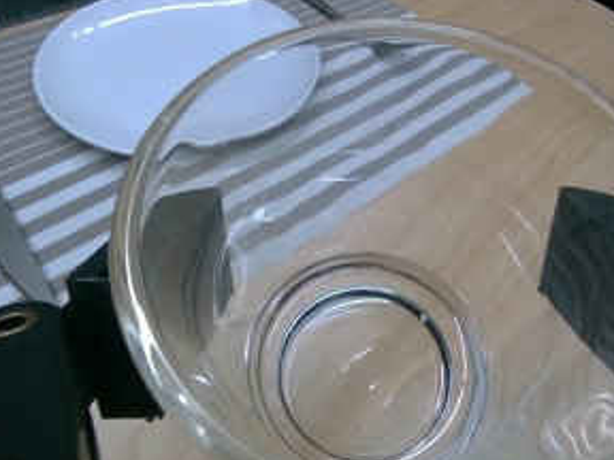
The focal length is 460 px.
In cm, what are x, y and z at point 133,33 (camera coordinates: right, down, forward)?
(-13.7, -15.8, 38.6)

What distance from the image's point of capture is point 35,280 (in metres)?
0.270

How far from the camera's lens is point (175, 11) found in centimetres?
40.3

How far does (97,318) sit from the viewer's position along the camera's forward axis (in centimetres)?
7.7

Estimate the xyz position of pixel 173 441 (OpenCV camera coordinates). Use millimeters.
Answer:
(-63, 101, 226)

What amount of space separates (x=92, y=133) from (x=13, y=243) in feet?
0.273

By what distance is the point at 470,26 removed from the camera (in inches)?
17.10

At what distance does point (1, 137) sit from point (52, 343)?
1.055 feet

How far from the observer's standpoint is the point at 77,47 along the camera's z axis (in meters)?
0.366

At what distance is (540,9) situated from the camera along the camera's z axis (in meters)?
0.459

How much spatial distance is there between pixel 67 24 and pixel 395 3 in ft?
0.942

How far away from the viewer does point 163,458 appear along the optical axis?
0.223 metres

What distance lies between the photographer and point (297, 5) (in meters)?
0.437

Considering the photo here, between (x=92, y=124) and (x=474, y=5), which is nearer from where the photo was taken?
(x=92, y=124)

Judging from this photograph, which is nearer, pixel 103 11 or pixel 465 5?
pixel 103 11

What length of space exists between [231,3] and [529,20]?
11.53 inches

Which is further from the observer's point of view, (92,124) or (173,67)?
(173,67)

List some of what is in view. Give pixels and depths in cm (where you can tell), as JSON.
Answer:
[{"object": "clear glass", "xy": [408, 297]}, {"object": "plate", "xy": [120, 62], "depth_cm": 36.7}]
